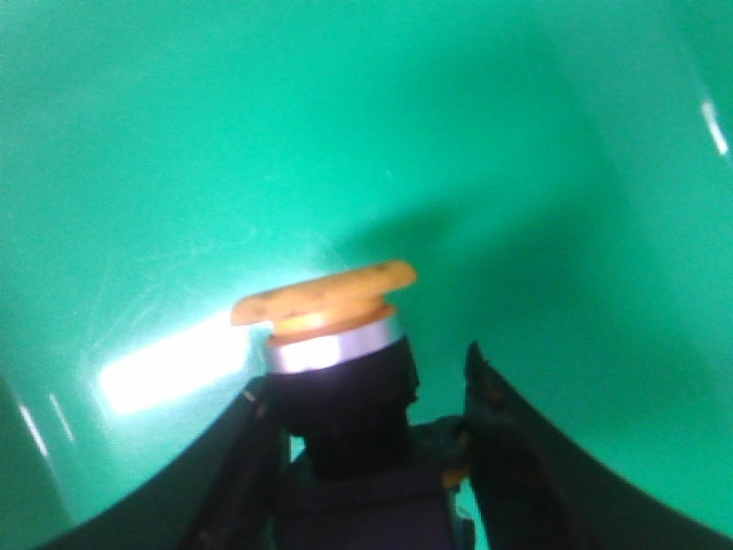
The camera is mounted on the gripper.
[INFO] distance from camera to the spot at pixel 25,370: 0.169 m
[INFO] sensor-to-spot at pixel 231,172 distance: 0.164 m
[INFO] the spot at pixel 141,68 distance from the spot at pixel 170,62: 0.008 m
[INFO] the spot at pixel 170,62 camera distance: 0.163 m
